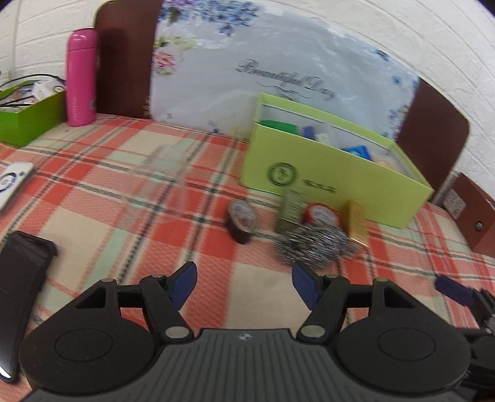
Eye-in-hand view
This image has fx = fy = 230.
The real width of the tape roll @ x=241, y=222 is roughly three centimetres.
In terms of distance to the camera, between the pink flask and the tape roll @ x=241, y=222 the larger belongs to the pink flask.
